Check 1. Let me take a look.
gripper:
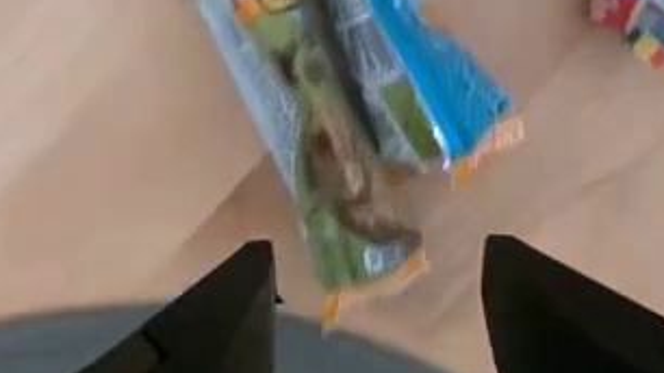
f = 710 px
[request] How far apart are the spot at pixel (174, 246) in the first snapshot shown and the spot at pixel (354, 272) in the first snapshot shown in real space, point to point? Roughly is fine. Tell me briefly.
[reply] About 6cm, straight-line.
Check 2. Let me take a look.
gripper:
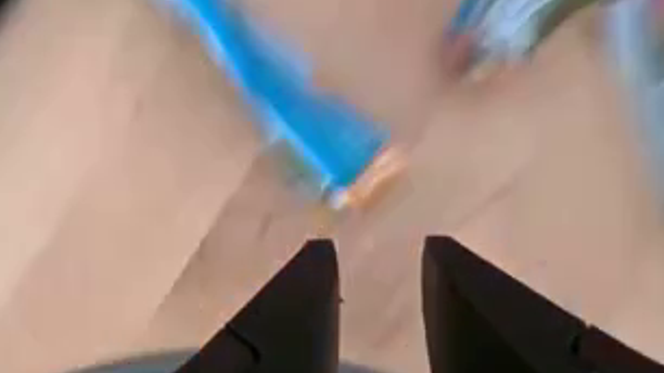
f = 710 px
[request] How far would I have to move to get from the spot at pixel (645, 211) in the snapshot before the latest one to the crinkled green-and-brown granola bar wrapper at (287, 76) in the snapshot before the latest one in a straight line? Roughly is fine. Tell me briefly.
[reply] 13cm or so.
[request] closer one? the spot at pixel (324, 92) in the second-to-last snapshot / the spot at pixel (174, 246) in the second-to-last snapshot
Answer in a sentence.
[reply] Pretty sure it's the spot at pixel (324, 92) in the second-to-last snapshot.
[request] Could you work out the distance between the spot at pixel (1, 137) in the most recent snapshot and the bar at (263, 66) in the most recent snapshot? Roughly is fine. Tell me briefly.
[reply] ~11cm
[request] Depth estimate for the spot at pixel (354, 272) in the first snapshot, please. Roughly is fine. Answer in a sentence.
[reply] The depth is 21cm.
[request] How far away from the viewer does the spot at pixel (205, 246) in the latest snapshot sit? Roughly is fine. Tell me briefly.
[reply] 27cm from the camera.
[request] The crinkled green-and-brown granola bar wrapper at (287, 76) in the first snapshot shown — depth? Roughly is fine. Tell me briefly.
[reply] 19cm, roughly.
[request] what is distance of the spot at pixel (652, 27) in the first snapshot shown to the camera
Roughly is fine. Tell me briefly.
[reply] Roughly 20cm.
